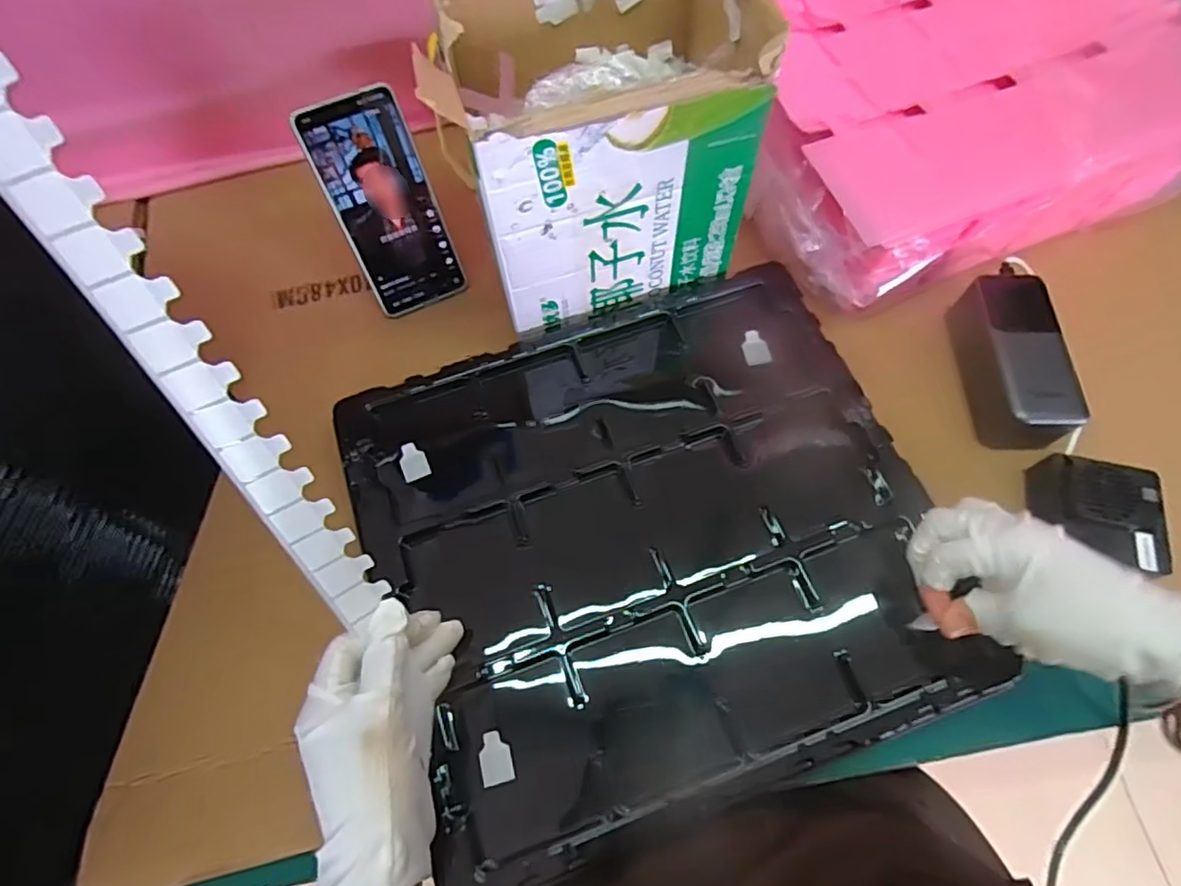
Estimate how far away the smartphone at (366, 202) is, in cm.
48.7
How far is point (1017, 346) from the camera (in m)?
0.448
